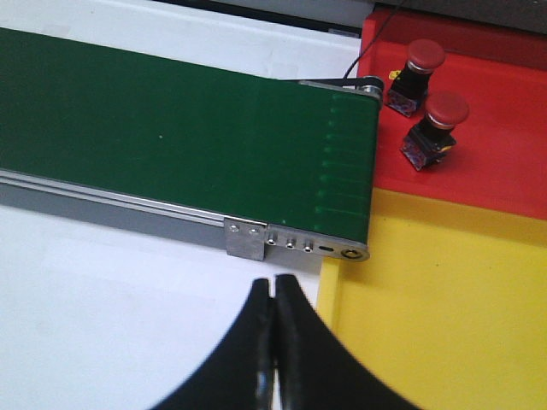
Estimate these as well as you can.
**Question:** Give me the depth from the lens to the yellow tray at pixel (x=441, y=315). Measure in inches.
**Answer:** 14.1

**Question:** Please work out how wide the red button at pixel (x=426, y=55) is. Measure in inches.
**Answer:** 1.4

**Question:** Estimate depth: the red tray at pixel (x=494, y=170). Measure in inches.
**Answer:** 17.3

